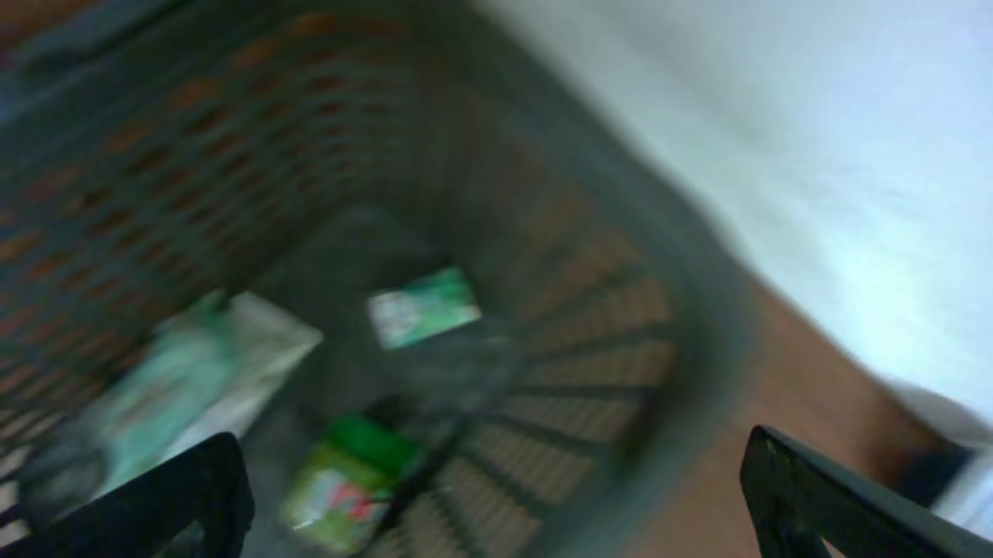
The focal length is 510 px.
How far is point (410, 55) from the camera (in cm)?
28.6
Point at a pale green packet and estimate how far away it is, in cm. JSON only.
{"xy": [429, 307], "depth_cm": 41.8}
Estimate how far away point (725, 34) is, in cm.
38.9
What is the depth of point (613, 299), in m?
0.294
